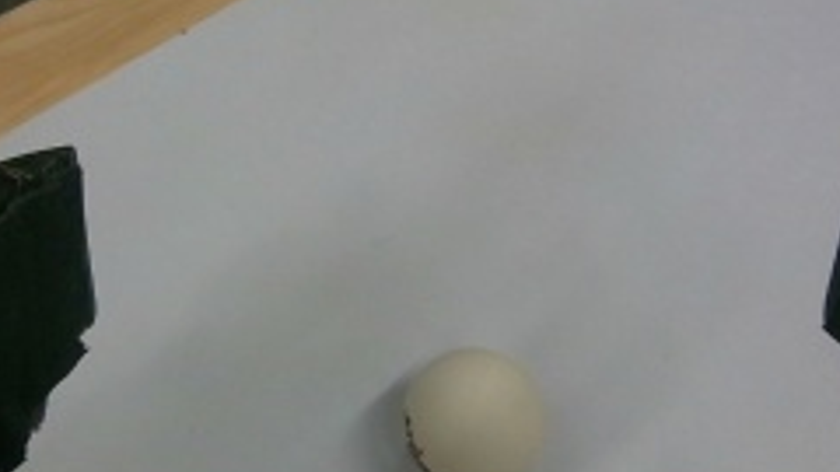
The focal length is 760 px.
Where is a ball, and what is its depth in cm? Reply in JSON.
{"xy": [474, 421], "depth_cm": 19.9}
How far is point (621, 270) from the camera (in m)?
0.27
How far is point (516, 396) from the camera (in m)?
0.20
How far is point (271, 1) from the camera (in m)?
0.36
